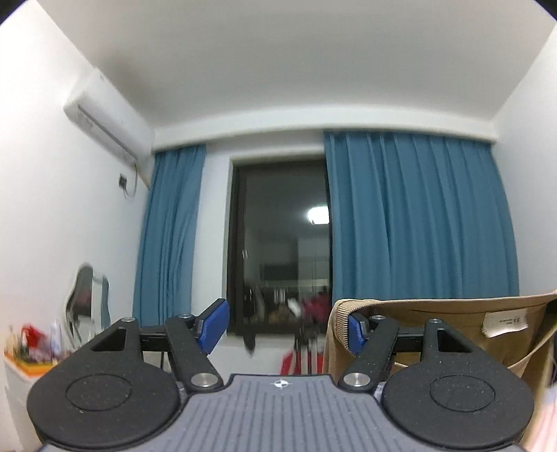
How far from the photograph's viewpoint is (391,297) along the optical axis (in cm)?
157.9

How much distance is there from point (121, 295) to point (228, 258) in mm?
896

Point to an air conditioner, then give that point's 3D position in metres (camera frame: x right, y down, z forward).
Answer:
(101, 125), at (-1.169, -0.759, 1.263)

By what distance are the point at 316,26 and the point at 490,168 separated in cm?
179.8

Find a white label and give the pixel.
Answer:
(505, 323)

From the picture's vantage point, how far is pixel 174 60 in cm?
128.3

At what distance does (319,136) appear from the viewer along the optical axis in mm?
1972

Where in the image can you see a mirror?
(84, 299)

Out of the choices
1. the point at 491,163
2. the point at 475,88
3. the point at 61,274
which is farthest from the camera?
the point at 491,163

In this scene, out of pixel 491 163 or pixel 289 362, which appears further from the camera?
pixel 491 163

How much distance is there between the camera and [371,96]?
1661 millimetres

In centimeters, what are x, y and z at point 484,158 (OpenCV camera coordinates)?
(178.2, -73.3, 164.9)

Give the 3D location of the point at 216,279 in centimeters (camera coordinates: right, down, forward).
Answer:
(-48.4, 28.1, 189.2)

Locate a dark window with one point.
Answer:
[279,243]

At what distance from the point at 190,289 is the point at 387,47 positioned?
2202mm

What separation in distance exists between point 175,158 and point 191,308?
1.275 meters

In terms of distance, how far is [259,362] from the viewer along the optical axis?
169.0cm

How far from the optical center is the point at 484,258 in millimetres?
1495

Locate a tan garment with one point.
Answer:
[435, 313]

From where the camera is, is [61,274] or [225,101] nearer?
[61,274]

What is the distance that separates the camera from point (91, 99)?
3.484 ft

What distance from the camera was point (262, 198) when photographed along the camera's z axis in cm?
207.3
